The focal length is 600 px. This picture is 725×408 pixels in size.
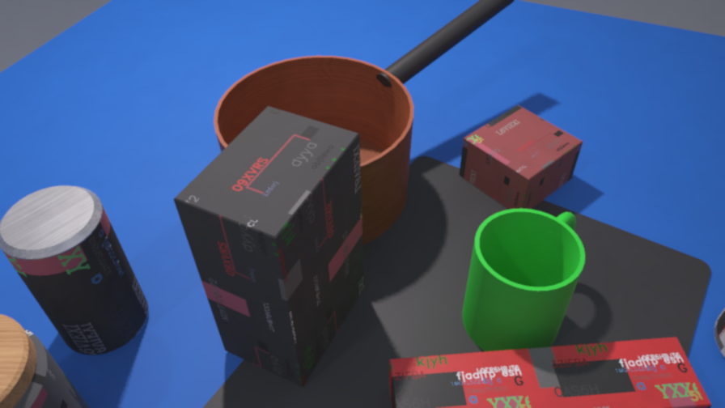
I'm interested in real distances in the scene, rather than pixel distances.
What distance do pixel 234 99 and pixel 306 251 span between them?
0.235m

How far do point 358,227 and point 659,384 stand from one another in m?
0.224

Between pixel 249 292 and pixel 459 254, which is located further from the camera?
pixel 459 254

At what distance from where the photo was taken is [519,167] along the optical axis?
0.525 metres

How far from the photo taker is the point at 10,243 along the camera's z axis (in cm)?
37.6

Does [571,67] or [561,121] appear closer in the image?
[561,121]

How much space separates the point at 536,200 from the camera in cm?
55.2

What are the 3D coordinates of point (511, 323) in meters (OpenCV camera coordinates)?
(0.103, 0.082, 0.414)

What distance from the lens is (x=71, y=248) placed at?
378mm

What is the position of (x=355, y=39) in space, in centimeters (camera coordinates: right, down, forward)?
(-0.9, -21.4, 78.0)

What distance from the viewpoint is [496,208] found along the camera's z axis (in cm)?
55.7

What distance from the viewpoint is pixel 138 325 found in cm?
46.3

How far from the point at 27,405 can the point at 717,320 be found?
478 mm

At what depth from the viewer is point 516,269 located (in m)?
0.480

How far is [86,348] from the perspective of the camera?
446 mm

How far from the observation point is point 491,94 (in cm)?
68.8

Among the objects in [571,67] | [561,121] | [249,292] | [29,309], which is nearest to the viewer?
[249,292]

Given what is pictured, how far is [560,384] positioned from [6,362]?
0.332m

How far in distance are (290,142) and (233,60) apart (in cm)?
41.9

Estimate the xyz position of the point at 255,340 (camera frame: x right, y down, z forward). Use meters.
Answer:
(-0.075, 0.095, 0.417)

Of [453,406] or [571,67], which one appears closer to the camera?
[453,406]

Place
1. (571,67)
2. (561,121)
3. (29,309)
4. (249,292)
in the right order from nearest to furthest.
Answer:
(249,292)
(29,309)
(561,121)
(571,67)

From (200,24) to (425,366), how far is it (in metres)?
0.604
